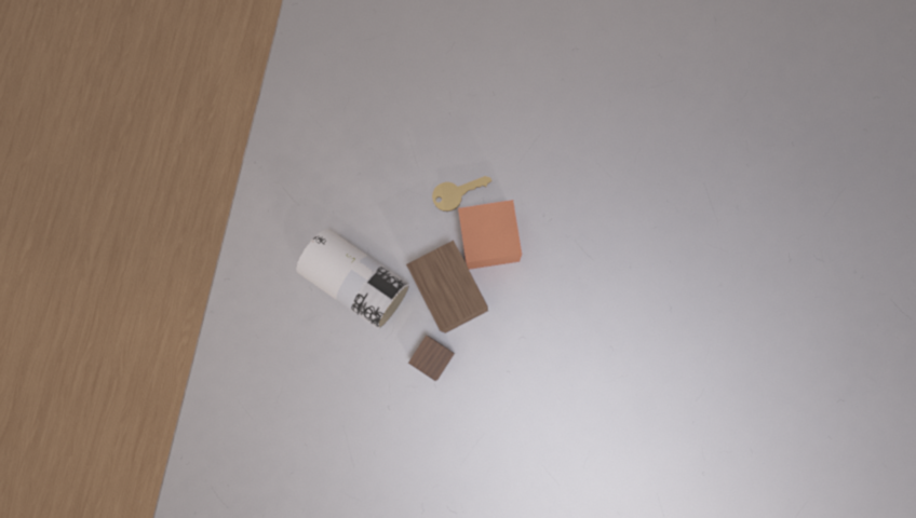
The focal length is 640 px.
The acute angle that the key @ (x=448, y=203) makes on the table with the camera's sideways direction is 12 degrees.
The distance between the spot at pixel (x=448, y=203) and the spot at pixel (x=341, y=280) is 8cm.
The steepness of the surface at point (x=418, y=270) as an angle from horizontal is 0 degrees.
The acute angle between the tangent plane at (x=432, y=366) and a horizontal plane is 0 degrees.
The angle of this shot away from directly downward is 9 degrees.
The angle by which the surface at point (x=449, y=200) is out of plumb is 90 degrees.
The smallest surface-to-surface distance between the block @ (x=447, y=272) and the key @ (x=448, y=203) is 3cm.
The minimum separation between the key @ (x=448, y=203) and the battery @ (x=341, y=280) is 5cm.
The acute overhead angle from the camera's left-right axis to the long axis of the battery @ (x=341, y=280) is 34 degrees.
